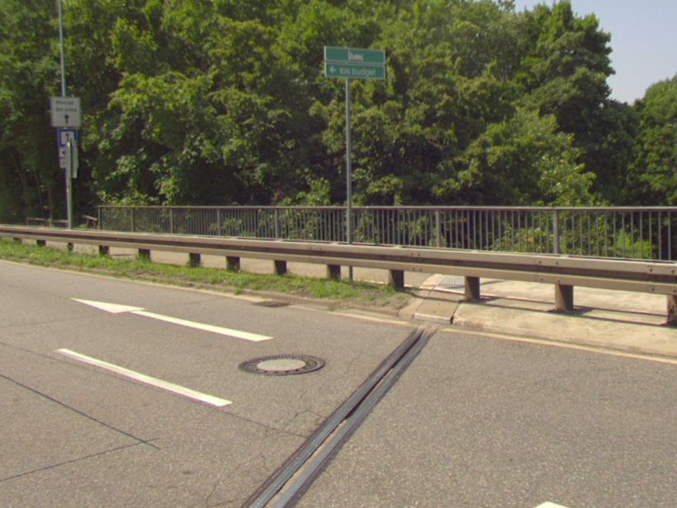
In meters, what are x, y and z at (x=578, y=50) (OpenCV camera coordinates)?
(16.32, -13.33, 49.48)

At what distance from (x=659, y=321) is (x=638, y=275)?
0.54 meters

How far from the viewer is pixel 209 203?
21.5m

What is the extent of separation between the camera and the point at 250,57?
2400 centimetres

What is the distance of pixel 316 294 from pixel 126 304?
111 inches

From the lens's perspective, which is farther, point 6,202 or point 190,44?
point 6,202

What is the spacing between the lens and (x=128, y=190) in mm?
25284

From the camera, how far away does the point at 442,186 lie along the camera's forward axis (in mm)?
17944

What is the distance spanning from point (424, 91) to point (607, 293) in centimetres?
1114

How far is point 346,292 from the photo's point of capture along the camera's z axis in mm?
10588

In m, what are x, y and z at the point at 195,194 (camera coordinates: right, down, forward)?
(-3.98, -1.61, 21.15)

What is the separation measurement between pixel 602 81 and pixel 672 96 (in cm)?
2009

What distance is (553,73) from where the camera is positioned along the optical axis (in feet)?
166

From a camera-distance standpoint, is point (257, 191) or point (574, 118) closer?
point (257, 191)

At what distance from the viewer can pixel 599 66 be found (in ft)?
166

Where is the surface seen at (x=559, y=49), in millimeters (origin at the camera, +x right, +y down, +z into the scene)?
(15067, -13536, 49839)

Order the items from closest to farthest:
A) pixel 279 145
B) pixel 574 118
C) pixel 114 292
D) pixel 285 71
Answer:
pixel 114 292, pixel 285 71, pixel 279 145, pixel 574 118

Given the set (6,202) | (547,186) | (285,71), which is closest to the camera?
(285,71)

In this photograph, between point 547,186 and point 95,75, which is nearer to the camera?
point 95,75

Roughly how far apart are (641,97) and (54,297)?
66339 millimetres

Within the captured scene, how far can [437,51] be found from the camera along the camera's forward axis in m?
22.9

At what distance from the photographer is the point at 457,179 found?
18.2 meters

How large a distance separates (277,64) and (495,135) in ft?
23.6
